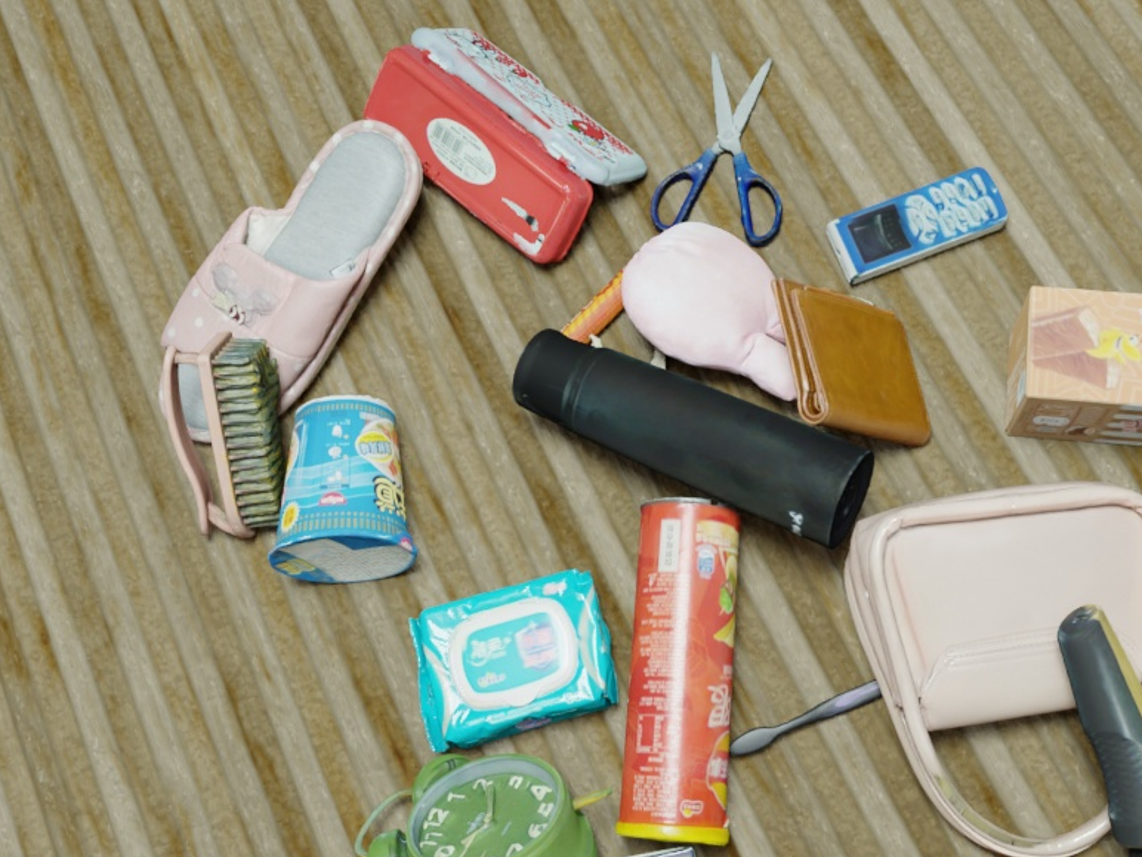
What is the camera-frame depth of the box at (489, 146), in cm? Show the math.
Edges: (385, 56), (587, 214)
Real size parallel to the image plane ≈ 19.6 cm
Size in pixels = √((587 - 385)² + (214 - 56)²) = 256 px
Focal length ≈ 1360 px
Depth = focal length · real size / size in pixels = 1360 · 19.6 / 256 = 104.1 cm
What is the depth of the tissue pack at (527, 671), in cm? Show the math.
Edges: (418, 687), (610, 632)
Real size parallel to the image plane ≈ 13.3 cm
Size in pixels = √((610 - 418)² + (687 - 632)²) = 200 px
Depth = focal length · real size / size in pixels = 1360 · 13.3 / 200 = 90.4 cm
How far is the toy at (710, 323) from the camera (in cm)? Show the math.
Edges: (639, 249), (797, 399)
Real size parallel to the image plane ≈ 15.3 cm
Size in pixels = √((797 - 639)² + (399 - 249)²) = 218 px
Depth = focal length · real size / size in pixels = 1360 · 15.3 / 218 = 95.4 cm
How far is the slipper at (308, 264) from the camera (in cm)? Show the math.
Edges: (164, 347), (407, 141)
Real size parallel to the image plane ≈ 23.1 cm
Size in pixels = √((407 - 164)² + (347 - 141)²) = 319 px
Depth = focal length · real size / size in pixels = 1360 · 23.1 / 319 = 98.5 cm
